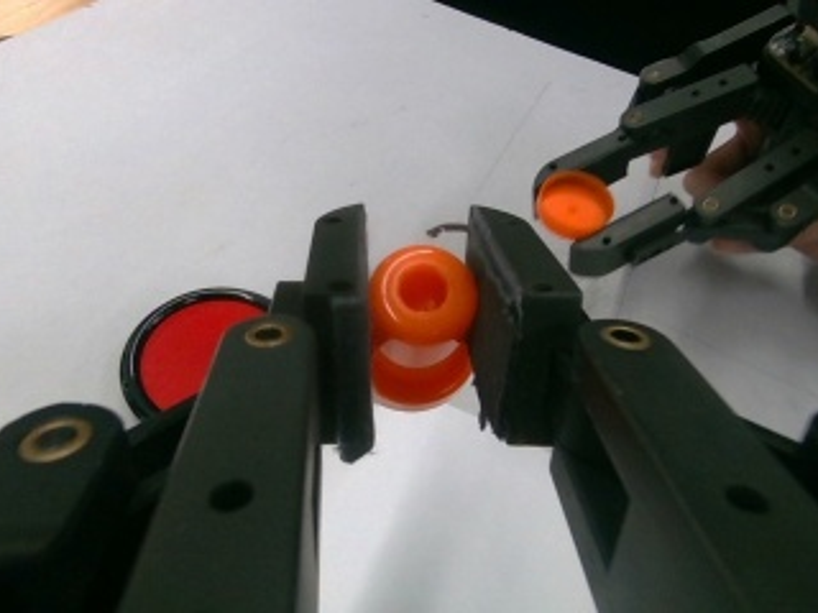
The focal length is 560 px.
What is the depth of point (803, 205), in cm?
17.8
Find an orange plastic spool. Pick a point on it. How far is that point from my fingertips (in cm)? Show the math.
Where the fingertips would meet: pixel (402, 282), depth ≈ 10.8 cm
Orange plastic spool: pixel (420, 279), depth ≈ 10.3 cm
Ahead = object depth - fingertip depth = 10.3 - 10.8 = -0.5 cm
Right of the fingertips ≈ 0.3 cm
Down from the fingertips ≈ 0.0 cm
Distance = sqrt(ahead^2 + right^2 + down^2) = sqrt((-0.5)^2 + 0.3^2 + 0.0^2) = 0.6 cm
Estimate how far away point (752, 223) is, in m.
0.187
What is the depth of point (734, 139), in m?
0.246
